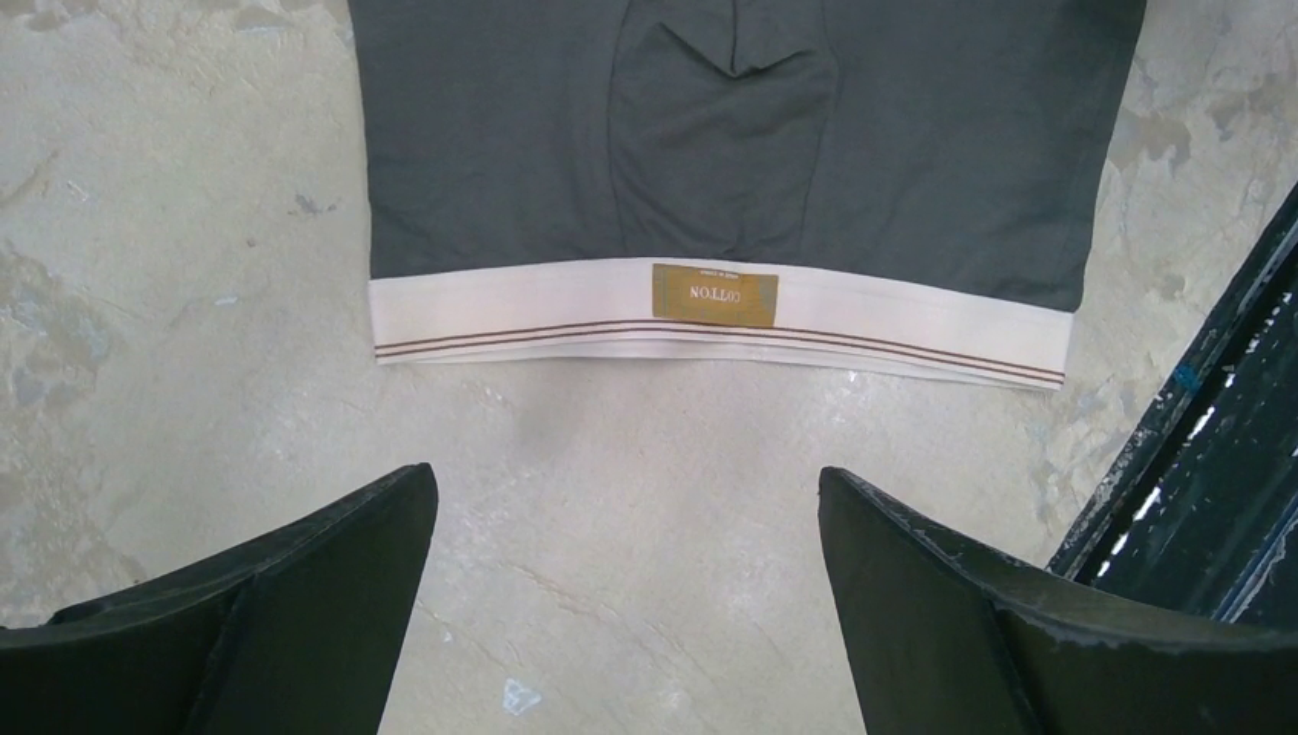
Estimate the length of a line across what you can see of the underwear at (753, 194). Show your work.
Actual size ≈ 32.4 cm
Endpoints: (369, 194), (1096, 194)
Size in pixels = 1096 − 369 = 727 px
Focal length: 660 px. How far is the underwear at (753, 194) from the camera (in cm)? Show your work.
Depth = focal length × actual size ÷ size in pixels = 660 × 32.4 ÷ 727 = 29.4 cm
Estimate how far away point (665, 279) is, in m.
0.282
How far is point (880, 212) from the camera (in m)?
0.294
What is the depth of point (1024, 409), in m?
0.305
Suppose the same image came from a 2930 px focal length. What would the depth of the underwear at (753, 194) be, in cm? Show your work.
Depth = focal length × actual size ÷ size in pixels = 2930 × 32.4 ÷ 727 = 130.6 cm
